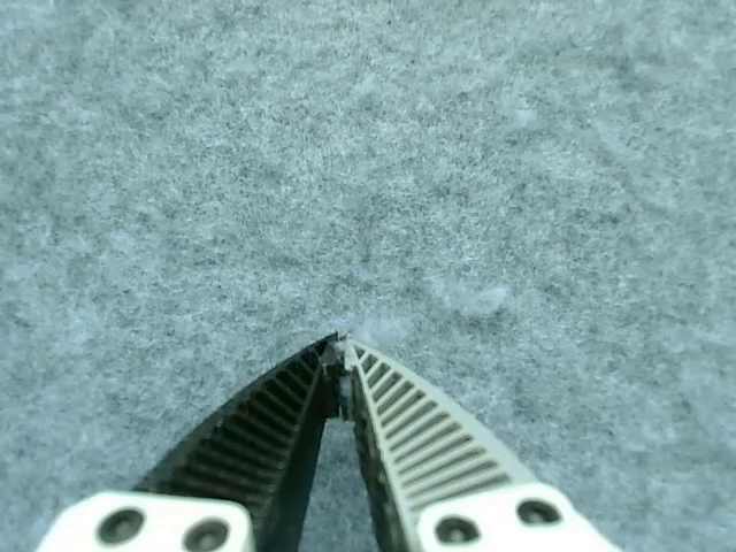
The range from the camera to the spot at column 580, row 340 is 18.5 cm.
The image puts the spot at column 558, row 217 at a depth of 18.9 cm.
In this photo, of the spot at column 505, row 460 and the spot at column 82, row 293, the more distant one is the spot at column 82, row 293.
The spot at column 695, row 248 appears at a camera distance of 18.8 cm.
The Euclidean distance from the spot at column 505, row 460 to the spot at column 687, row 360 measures 13.0 cm.
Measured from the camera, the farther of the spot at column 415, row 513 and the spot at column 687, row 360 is the spot at column 687, row 360.
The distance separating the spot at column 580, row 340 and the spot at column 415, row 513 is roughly 12.5 cm.
